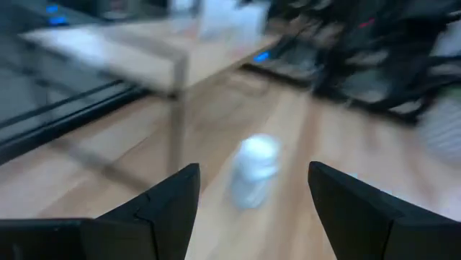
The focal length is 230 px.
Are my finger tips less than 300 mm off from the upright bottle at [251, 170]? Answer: Yep.
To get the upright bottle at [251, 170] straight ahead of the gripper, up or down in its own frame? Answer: Down.
